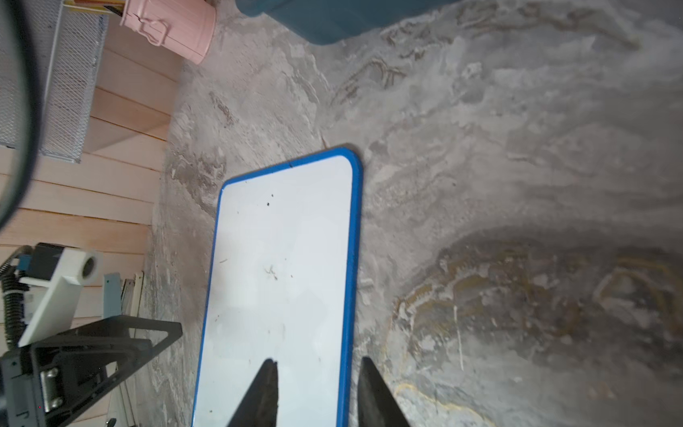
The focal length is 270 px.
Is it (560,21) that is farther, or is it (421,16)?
(421,16)

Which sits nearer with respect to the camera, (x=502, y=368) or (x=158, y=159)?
(x=502, y=368)

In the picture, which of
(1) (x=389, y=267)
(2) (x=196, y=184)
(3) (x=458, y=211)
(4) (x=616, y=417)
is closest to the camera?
(4) (x=616, y=417)

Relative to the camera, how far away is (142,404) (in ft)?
1.41

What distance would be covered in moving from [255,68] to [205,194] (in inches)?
6.52

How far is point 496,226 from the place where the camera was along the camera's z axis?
0.13 meters

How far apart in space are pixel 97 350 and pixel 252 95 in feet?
0.88

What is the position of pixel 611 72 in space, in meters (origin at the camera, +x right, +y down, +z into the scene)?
(0.100, -0.048, 0.110)

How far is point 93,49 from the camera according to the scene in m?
0.41

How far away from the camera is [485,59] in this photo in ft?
0.46

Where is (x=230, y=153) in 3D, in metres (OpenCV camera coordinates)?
(-0.138, -0.069, 0.323)

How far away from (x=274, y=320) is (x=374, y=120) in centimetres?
16.7

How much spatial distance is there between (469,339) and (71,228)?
0.68 m

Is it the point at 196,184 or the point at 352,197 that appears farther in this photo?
the point at 196,184

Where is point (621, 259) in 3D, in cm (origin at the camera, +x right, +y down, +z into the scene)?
(9.6, 1.5, 10.1)

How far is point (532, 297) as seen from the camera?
0.12 metres

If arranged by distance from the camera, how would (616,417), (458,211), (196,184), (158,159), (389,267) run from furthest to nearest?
(158,159)
(196,184)
(389,267)
(458,211)
(616,417)

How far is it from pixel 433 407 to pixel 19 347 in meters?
0.28

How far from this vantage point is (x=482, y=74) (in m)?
0.14

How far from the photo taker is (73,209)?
1.568 feet

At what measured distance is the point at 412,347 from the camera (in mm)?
143

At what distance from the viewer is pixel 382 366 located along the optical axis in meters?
0.15

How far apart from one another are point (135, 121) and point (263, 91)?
0.41 meters
